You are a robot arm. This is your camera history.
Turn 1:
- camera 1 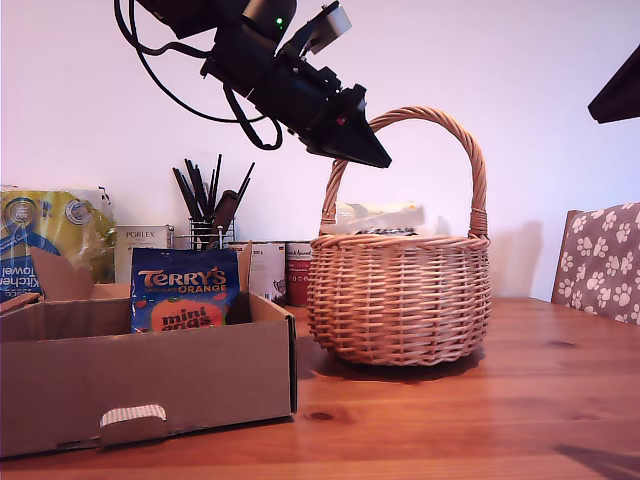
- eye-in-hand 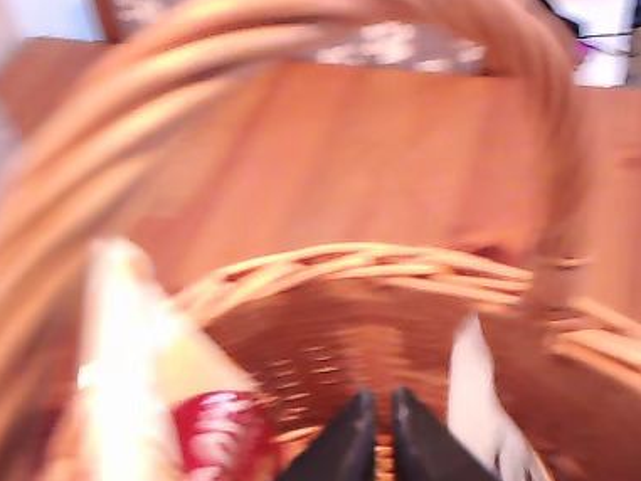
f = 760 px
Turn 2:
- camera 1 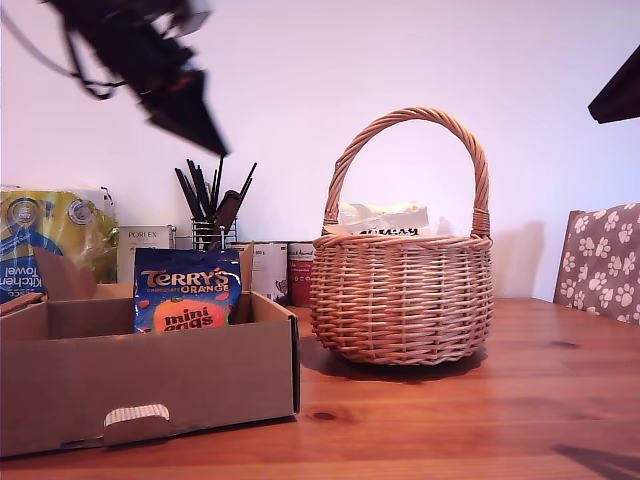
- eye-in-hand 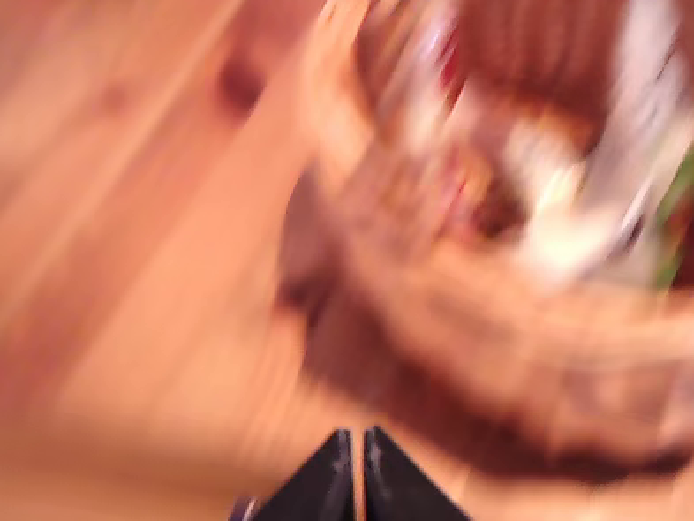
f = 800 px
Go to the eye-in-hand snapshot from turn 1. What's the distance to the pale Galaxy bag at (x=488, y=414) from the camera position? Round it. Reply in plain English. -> The camera is 19 cm from the pale Galaxy bag at (x=488, y=414).
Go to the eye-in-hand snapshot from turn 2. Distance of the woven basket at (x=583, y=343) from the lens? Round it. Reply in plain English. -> 24 cm.
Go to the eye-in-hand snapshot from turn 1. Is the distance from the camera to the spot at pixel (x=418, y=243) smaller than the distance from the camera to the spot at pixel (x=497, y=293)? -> no
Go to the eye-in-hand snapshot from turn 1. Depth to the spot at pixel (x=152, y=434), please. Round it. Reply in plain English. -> Estimated at 19 cm.
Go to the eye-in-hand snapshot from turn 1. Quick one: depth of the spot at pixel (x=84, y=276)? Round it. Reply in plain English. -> Depth: 11 cm.
